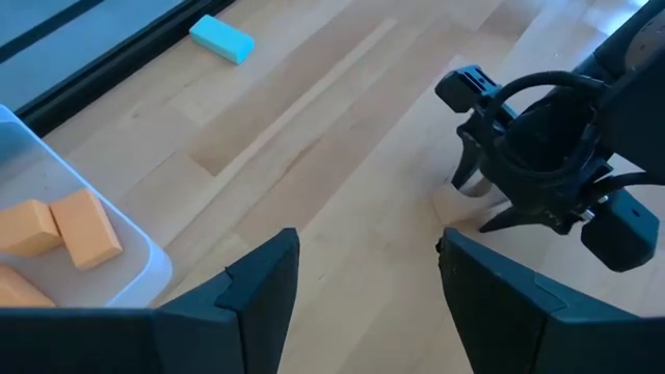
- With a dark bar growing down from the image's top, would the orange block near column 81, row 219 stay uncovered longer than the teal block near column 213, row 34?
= yes
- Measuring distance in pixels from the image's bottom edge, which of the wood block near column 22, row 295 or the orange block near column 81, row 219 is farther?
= the orange block
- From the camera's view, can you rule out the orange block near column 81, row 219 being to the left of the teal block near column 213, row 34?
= no
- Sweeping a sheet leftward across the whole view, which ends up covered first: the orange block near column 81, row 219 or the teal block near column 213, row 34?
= the teal block
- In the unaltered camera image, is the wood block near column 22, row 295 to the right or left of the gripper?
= left
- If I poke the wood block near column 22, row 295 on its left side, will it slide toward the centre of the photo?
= yes
